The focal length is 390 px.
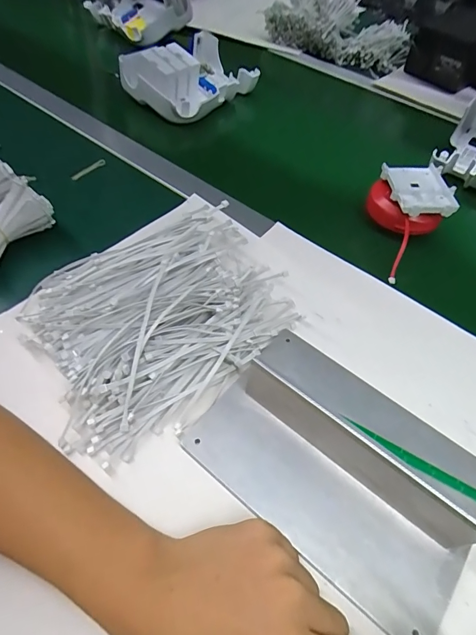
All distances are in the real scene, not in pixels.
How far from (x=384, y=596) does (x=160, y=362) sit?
0.225m

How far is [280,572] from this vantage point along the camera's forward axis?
0.215 metres

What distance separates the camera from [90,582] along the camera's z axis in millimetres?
218

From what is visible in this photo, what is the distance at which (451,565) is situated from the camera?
256 millimetres

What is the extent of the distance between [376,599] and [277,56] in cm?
84.4

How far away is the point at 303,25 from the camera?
729 mm

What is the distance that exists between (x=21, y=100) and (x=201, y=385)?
0.561 m

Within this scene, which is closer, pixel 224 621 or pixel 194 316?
pixel 224 621

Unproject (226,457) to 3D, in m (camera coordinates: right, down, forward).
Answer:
(-0.009, 0.104, 0.288)

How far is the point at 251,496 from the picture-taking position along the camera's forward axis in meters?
0.272

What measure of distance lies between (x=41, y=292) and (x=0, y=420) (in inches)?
5.64

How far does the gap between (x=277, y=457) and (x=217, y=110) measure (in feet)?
1.835

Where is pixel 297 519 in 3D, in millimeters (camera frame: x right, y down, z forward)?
(41, 140, 266)

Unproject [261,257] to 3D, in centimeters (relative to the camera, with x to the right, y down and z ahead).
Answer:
(2.6, -6.6, 42.2)

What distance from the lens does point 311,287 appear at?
0.401m

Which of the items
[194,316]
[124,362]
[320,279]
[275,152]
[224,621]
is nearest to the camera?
[224,621]

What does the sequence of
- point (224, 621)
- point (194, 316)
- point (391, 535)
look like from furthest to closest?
point (194, 316) → point (391, 535) → point (224, 621)

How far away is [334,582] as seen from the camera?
25.2cm

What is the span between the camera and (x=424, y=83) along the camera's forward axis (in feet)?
2.364

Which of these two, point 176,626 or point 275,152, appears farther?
point 275,152

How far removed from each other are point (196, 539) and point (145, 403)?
111mm

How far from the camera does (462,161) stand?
532 mm
